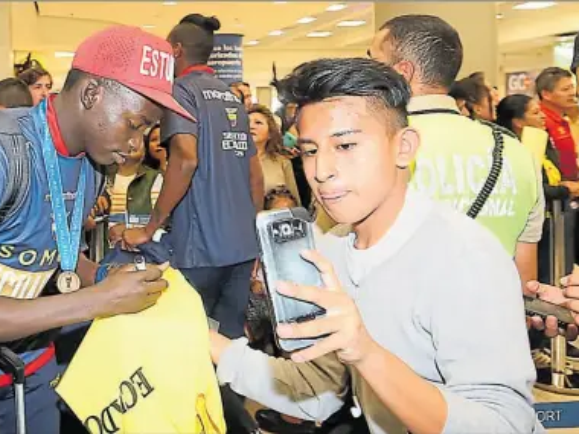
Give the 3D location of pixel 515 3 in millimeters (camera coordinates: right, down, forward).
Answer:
(3358, -3198, 13221)

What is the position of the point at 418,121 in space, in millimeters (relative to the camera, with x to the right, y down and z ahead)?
(375, -283, 2561)

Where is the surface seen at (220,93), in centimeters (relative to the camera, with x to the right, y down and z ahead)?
(-32, -57, 391)

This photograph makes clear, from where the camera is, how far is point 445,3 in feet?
27.0

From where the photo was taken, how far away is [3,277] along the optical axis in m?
1.89

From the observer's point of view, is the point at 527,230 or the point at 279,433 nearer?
the point at 527,230

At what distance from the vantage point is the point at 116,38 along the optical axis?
1.87 meters

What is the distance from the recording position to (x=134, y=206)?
15.5ft

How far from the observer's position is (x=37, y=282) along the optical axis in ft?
6.57

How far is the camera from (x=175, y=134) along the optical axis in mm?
3660

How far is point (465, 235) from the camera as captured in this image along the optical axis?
4.79 ft

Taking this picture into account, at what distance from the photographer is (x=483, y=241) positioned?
1461mm

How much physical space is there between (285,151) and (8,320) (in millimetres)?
3908

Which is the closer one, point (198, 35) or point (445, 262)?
point (445, 262)

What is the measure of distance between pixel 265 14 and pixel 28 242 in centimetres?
1403

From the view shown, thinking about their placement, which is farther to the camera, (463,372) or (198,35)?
(198,35)

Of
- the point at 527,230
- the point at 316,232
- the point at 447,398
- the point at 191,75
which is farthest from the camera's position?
the point at 191,75

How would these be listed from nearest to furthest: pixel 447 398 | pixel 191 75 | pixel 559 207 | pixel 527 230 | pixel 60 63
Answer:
1. pixel 447 398
2. pixel 527 230
3. pixel 191 75
4. pixel 559 207
5. pixel 60 63

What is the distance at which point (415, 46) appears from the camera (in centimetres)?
256

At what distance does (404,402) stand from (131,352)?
71cm

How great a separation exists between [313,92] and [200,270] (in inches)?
98.4

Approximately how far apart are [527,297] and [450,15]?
22.6 feet

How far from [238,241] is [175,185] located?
406mm
